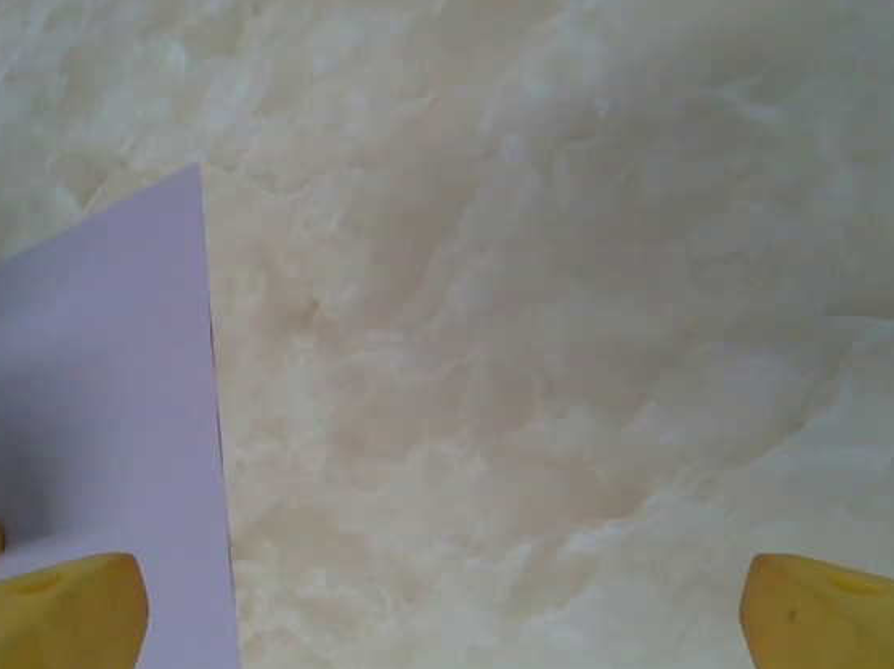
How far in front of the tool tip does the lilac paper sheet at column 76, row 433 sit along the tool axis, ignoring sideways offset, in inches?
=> 6.0 in
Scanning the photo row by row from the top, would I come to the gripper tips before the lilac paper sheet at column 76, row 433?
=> no
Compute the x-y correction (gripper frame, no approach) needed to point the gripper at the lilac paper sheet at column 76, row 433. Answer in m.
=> left by 0.153 m; down by 0.074 m
